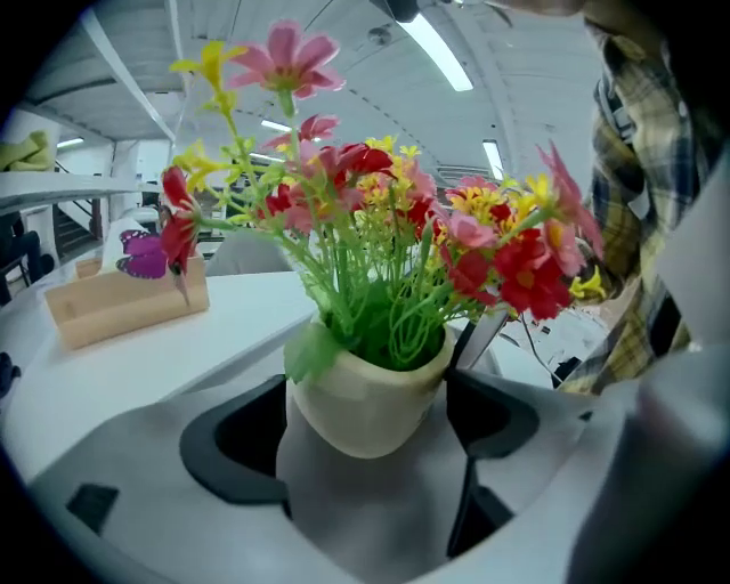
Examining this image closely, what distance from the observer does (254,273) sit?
771mm

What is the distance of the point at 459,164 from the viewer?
3140 mm

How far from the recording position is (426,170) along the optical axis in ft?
12.276

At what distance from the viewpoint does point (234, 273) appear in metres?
0.717

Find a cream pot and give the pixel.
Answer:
(365, 395)

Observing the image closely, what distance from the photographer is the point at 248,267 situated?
2.452ft

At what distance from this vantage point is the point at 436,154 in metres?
3.074

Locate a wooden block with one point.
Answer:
(126, 306)

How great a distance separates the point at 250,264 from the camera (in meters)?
0.750

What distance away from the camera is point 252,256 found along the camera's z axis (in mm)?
750
